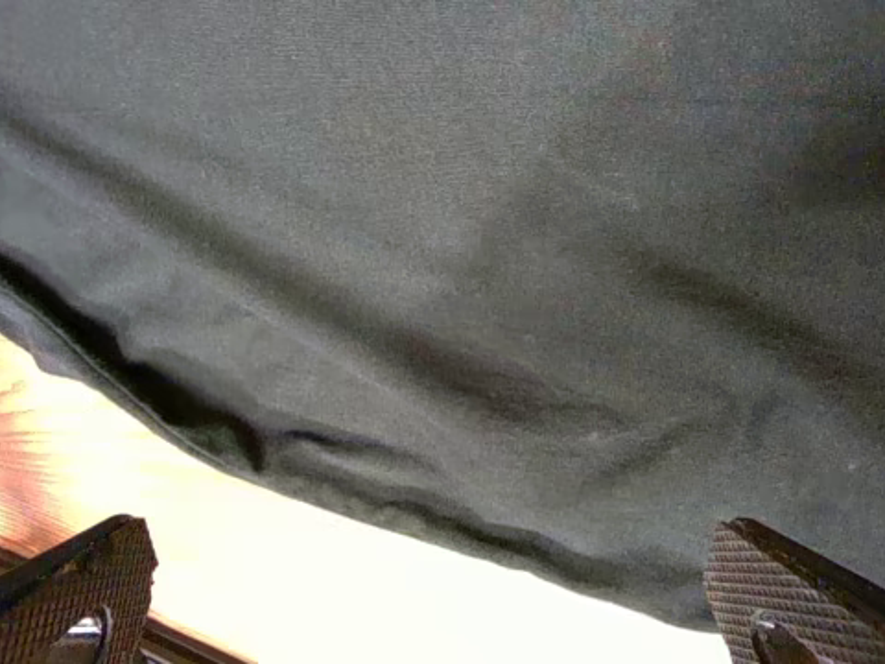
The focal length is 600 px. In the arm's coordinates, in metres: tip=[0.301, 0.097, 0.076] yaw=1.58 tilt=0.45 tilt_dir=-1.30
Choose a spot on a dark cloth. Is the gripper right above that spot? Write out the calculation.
Dark cloth: at (539, 273)
Going straight down, the gripper lands at: (568, 309)
Gap right in the image: about -0.009 m
Gap up in the image: about 0.009 m
Image right, in the arm's axes = (cos(yaw), sin(yaw)) = (cos(1.58), sin(1.58)) = (-0.009, 1.000)
Image up, in the arm's axes = (-sin(yaw), cos(yaw)) = (-1.000, -0.009)
Move = gap right * image right + gap up * image up = -0.009 * (-0.009, 1.000) + 0.009 * (-1.000, -0.009) = (-0.009, -0.009) m
Goal = tip + move = (0.301, 0.097) + (-0.009, -0.009) = (0.292, 0.088) m
Distance to move = sqrt((-0.009)^2 + (-0.009)^2) = 0.013 m
Lined up (within 0.02 m)? 0.013 < 0.02, so yes
